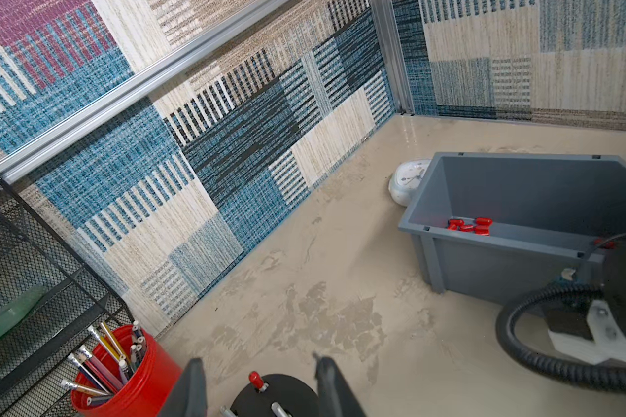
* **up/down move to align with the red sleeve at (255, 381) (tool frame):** 0.223 meters down
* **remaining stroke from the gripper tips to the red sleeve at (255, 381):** 0.151 meters
